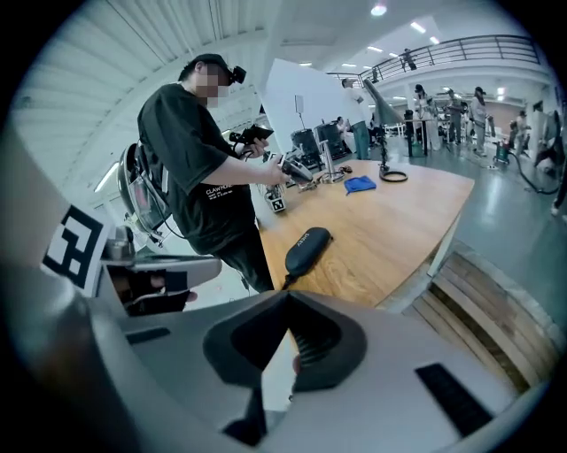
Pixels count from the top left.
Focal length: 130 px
The case at (305, 248) is how far from the camera?

13.0 in

Along the viewing direction, how far away is the spot at (342, 157)?

135.6 in

Estimate the camera's range to the spot at (248, 121).

166.4 in

Depth-wise, which is further back, the spot at (185, 139) or the spot at (322, 190)?

the spot at (322, 190)

What's the z-distance of the spot at (368, 257) from the camera?

11.6 in

distance camera the spot at (166, 260)

3.8 in

What's the as-the-crow-flies distance from the spot at (368, 257) to the case at (305, 248)?

6.3 in

Tell me how far it is between the spot at (185, 139) and the spot at (166, 260).

14.3 in

